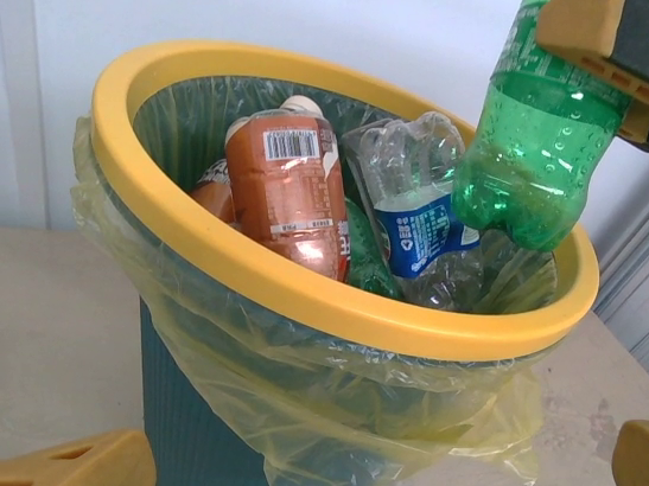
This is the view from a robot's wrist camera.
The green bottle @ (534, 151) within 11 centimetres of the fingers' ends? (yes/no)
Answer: no
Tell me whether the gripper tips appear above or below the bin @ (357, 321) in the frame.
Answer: below
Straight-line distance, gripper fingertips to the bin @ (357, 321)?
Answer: 6.1 centimetres
